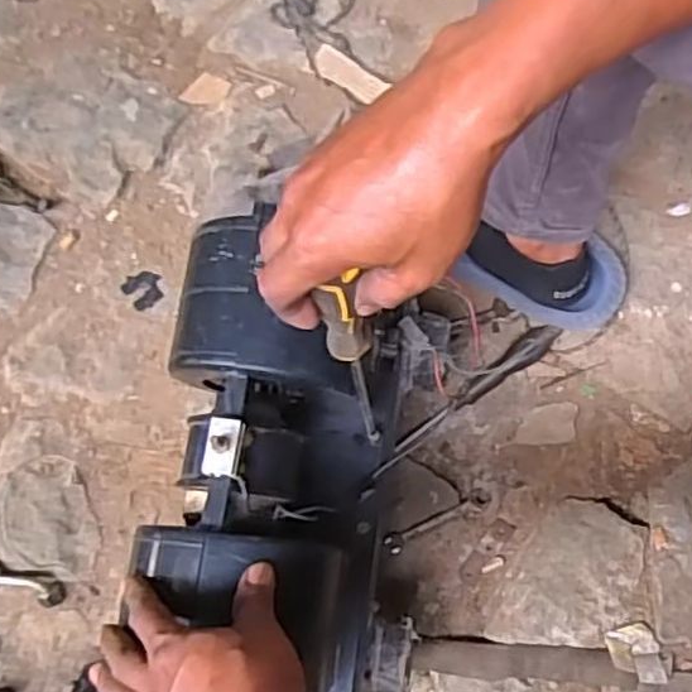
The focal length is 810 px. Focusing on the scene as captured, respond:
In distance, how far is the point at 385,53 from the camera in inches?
35.57

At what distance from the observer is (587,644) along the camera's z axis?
710 mm

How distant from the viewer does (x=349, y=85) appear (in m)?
0.895

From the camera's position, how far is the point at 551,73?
0.320 m

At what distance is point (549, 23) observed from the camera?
1.024 feet

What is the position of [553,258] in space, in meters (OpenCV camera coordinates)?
(0.187, -0.077, 0.700)

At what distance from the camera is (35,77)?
949 mm

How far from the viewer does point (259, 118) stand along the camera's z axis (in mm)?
909

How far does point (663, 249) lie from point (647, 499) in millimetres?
253

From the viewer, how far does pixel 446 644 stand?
73.3 cm

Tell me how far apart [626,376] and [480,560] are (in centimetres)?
22.9

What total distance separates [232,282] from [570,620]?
438mm

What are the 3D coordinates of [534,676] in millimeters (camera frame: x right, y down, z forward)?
(176, 304, 711)

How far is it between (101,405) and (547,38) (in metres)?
0.656

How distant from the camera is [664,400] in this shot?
74.9cm

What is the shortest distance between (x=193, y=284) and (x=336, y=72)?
1.419 ft

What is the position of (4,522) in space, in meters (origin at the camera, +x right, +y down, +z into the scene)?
(-0.316, 0.171, 0.834)

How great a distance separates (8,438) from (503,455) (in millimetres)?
488
